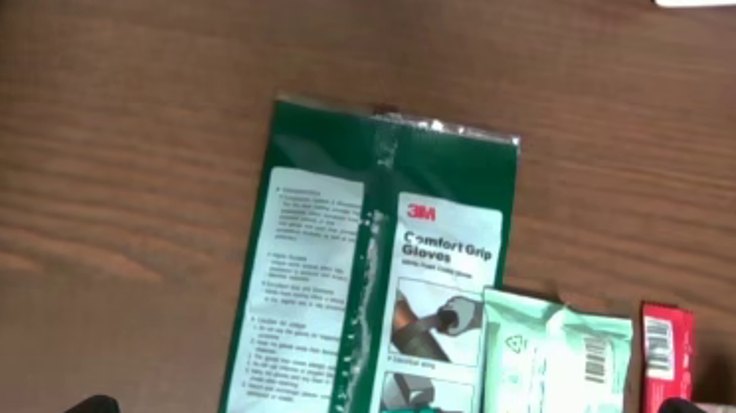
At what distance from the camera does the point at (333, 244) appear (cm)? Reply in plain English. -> About 33.6 centimeters.
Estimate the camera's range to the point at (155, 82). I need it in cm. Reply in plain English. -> It's 35.9 centimeters away.
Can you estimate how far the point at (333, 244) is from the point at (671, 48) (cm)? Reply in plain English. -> 25.0 centimeters
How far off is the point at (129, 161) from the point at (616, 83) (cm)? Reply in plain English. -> roughly 28.8 centimeters
